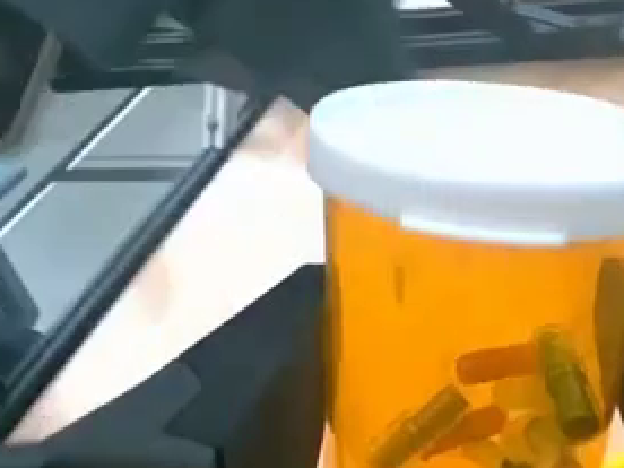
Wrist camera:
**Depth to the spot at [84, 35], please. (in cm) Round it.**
about 10 cm

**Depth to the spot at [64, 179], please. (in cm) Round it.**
about 258 cm

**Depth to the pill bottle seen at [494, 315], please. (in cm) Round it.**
about 8 cm

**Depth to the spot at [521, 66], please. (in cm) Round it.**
about 55 cm

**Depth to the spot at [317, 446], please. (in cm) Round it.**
about 10 cm

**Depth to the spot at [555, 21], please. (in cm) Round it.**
about 53 cm

